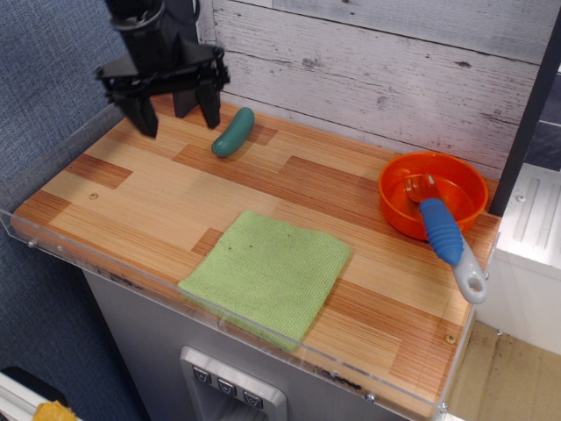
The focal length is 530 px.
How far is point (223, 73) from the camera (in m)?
0.416
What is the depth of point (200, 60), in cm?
40.1
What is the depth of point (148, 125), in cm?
44.5
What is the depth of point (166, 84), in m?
0.419
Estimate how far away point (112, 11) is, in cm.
35.7
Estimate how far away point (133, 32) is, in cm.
36.1
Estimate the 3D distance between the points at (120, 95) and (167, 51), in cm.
5.7
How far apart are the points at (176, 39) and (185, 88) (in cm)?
3.8
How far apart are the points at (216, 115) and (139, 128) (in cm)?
6.6
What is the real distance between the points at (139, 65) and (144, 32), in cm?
3.7
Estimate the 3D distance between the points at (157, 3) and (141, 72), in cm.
5.3
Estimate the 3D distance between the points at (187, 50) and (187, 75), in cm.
2.0
